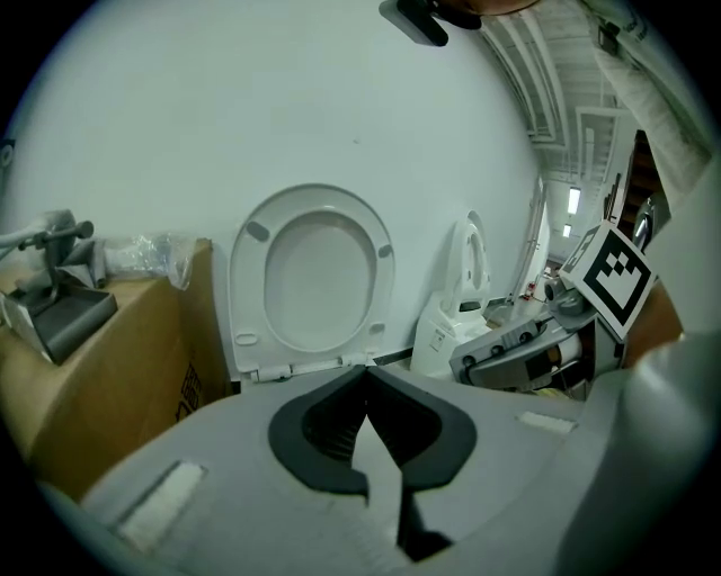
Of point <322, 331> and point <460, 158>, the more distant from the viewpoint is point <460, 158>.
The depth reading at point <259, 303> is 27.7 centimetres.
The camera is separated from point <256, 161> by 36.2 centimetres.
